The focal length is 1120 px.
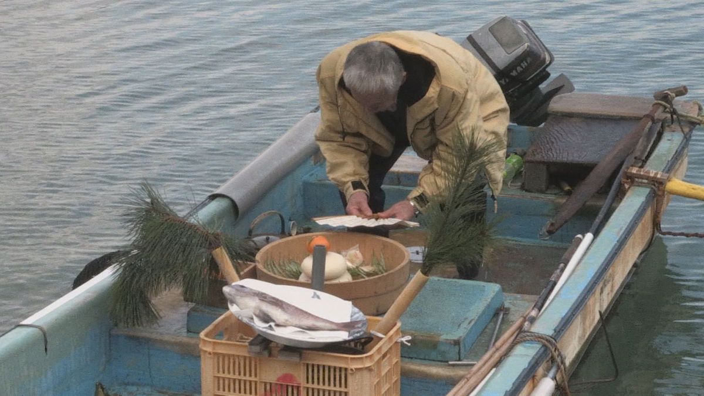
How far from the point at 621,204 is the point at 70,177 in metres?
4.66

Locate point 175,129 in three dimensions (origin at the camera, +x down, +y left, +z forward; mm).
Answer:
(-561, 1458, 9203)

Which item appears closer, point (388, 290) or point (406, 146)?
point (388, 290)

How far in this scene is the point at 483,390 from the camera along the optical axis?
10.7ft

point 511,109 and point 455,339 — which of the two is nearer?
point 455,339

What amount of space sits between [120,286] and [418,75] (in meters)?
1.30

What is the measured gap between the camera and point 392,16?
477 inches

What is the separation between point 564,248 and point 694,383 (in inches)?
33.8

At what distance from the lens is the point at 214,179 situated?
26.7 ft

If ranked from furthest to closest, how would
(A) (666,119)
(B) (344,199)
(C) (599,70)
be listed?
(C) (599,70) → (A) (666,119) → (B) (344,199)

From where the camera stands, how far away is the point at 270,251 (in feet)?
13.5

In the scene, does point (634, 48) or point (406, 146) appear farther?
point (634, 48)

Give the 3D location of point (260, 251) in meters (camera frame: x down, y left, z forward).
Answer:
(0.20, 0.34, 4.08)

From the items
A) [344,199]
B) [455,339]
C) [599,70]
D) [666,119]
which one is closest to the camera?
[455,339]

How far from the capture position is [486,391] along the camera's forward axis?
10.7 feet

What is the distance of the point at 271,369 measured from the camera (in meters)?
3.27

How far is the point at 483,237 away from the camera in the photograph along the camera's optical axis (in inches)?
141

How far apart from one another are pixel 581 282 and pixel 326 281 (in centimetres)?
95

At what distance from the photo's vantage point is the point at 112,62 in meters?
11.0

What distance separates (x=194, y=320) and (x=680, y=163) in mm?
2713

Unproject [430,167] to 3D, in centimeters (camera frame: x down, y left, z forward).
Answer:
(-12, -30, 423)

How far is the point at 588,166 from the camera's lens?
5.43m

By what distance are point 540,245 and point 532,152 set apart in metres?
0.47
